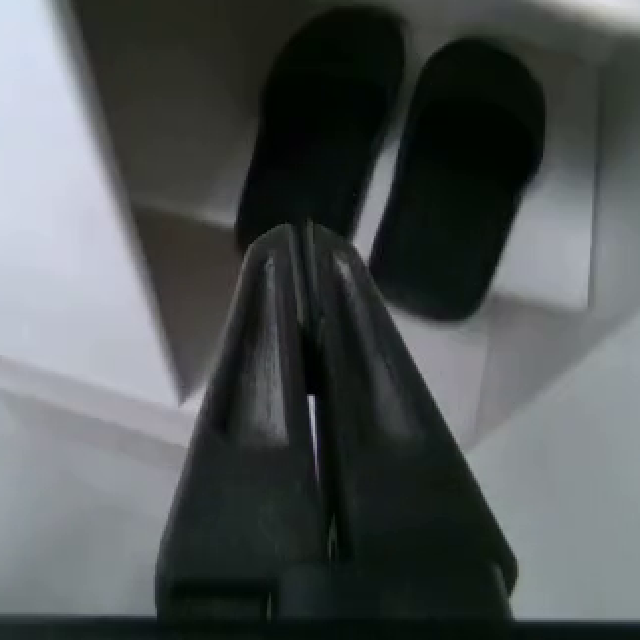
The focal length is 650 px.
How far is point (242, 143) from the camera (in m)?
0.462
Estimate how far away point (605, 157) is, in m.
0.452
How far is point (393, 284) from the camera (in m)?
0.414
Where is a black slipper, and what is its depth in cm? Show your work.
Pixel: (470, 151)
Opposite edges: (397, 164), (520, 196)
Size in the image = √((520 − 397)² + (196 − 164)²) = 127 px
Physical size ≈ 8.4 cm
Depth = focal length × physical size ÷ size in the image = 650 × 8.4 ÷ 127 = 43.0 cm
